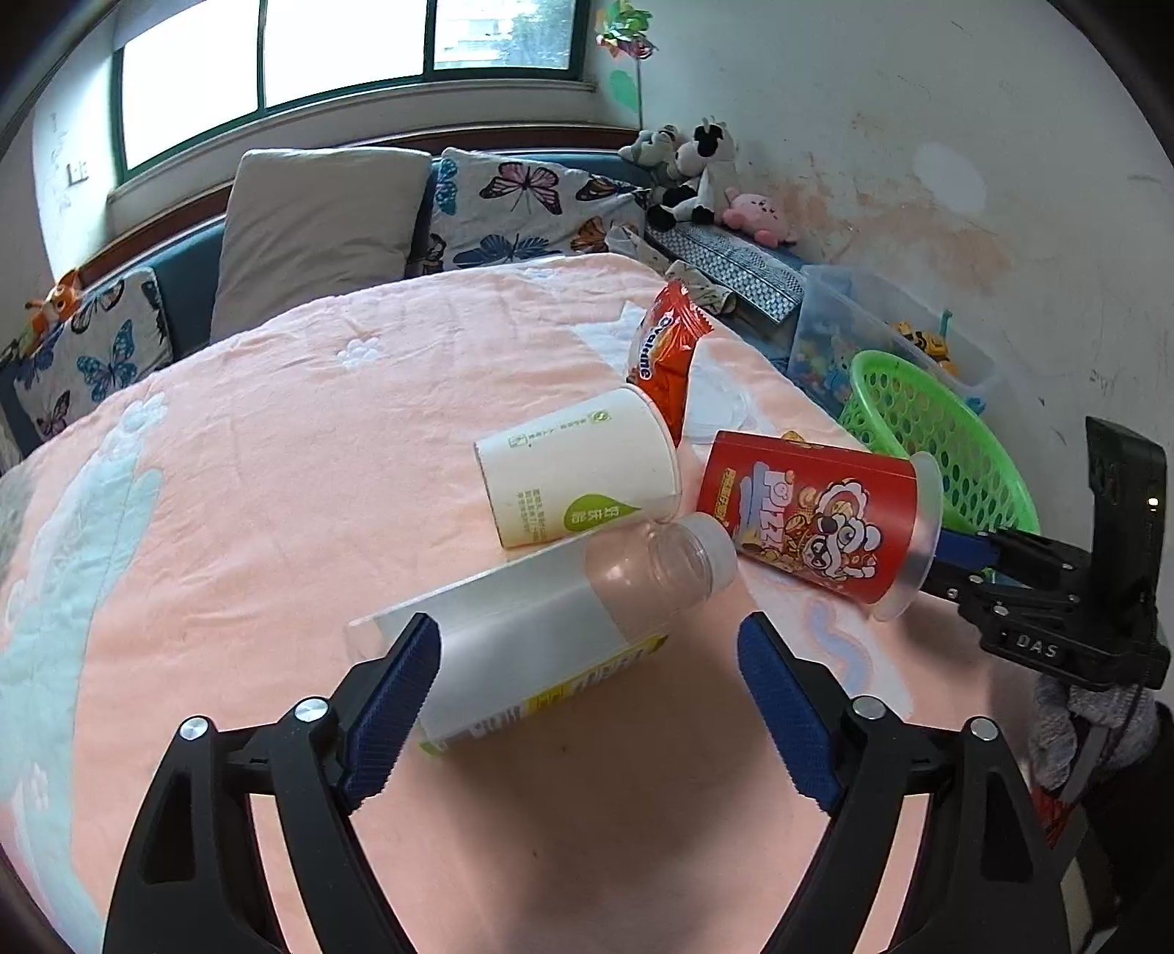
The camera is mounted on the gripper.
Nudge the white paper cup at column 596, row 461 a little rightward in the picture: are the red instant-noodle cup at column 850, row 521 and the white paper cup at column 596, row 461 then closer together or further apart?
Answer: closer together
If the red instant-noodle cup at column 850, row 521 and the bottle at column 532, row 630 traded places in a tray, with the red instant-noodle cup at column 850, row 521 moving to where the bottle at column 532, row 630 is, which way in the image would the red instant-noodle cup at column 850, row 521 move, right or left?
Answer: left
